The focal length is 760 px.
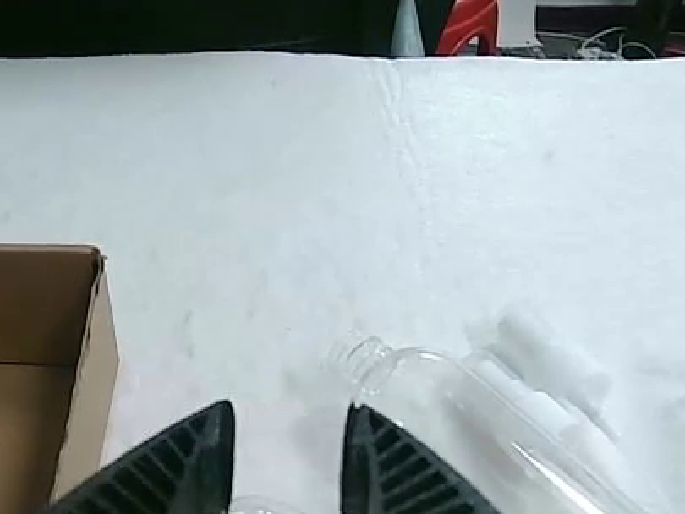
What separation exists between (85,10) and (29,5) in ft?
0.147

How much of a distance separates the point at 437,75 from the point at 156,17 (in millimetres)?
319

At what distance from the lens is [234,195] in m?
0.340

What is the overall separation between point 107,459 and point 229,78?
243 millimetres

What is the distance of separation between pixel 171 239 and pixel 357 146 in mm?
108

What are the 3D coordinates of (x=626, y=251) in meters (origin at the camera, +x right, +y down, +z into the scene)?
(0.117, -0.002, 0.327)

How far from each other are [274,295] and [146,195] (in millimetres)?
86

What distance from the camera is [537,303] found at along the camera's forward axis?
300 millimetres

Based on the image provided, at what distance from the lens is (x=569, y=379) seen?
269mm

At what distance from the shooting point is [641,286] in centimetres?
31.1

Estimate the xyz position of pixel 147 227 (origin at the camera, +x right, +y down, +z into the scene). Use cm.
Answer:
(-8.3, -1.3, 32.1)

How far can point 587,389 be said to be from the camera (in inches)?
10.53

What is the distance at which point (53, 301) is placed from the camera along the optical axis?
0.234 metres

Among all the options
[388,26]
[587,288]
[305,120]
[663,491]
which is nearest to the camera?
[663,491]

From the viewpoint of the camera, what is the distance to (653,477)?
0.809ft

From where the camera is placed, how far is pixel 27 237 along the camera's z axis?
0.312 m

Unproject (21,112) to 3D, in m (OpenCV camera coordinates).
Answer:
(-0.163, -0.074, 0.383)

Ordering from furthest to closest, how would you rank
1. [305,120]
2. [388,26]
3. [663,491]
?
[388,26] → [305,120] → [663,491]

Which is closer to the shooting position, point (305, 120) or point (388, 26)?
point (305, 120)

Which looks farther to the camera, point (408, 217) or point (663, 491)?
point (408, 217)

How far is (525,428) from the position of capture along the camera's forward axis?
257mm

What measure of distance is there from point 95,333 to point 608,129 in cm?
28.4

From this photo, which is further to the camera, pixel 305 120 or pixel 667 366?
pixel 305 120
